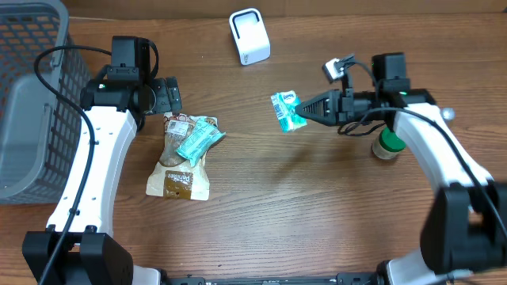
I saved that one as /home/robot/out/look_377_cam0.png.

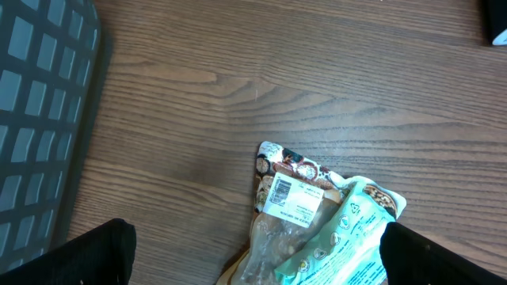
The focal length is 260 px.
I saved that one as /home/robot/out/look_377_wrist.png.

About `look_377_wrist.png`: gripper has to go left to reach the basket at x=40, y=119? Yes
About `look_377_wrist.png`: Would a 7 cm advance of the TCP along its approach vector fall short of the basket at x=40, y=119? Yes
